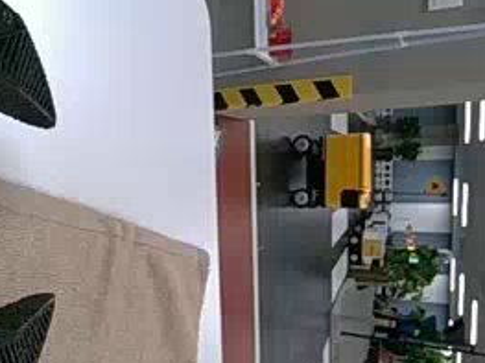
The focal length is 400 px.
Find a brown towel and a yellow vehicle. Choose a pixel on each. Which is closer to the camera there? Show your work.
Brown towel: at (2, 244), depth ≈ 24.6 cm
Yellow vehicle: at (336, 188), depth ≈ 382.9 cm
Compare the depths: 24.6 < 382.9
Answer: brown towel
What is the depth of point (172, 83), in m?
0.425
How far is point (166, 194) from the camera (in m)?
0.421
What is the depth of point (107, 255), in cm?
32.8
